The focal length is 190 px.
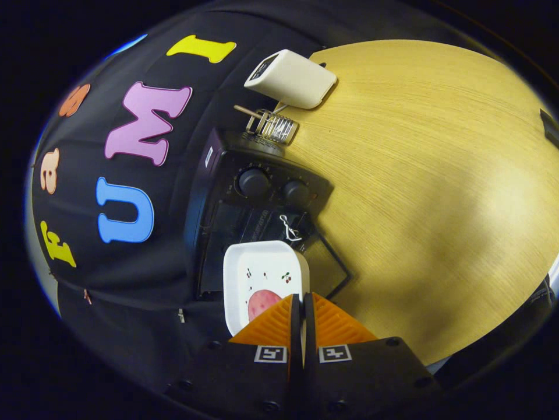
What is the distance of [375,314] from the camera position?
207mm

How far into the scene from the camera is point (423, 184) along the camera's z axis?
0.608 ft

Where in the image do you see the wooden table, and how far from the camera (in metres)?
(428, 175), 0.178 metres

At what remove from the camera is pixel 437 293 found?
5.69 inches

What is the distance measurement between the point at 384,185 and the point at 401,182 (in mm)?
27

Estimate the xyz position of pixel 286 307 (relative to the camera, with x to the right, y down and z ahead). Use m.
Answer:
(0.003, 0.079, 0.119)

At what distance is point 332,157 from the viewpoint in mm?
333

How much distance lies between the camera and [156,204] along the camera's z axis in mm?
718

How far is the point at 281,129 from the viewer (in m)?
0.443

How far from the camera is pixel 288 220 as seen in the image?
297mm

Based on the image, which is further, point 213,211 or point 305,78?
point 305,78

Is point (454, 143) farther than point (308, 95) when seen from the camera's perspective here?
No

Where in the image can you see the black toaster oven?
(254, 198)

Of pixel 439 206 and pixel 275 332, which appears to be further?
pixel 439 206

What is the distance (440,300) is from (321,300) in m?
0.161

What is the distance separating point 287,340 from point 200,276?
10.43 inches

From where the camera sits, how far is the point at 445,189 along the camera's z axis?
6.22 inches

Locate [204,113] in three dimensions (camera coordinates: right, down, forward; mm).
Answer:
(-312, -434, 623)

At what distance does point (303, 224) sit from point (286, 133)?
28.9 cm
